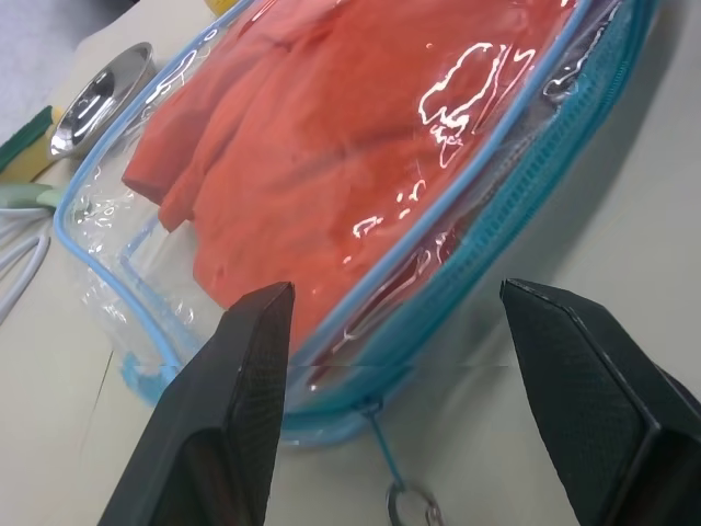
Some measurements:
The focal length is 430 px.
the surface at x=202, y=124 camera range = 0.200 meters
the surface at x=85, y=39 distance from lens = 0.809 meters
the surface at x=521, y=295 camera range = 0.092 meters
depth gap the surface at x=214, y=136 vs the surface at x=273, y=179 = 0.036 meters
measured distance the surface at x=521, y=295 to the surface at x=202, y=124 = 0.167 meters
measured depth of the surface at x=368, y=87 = 0.141 meters
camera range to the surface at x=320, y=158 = 0.142 meters
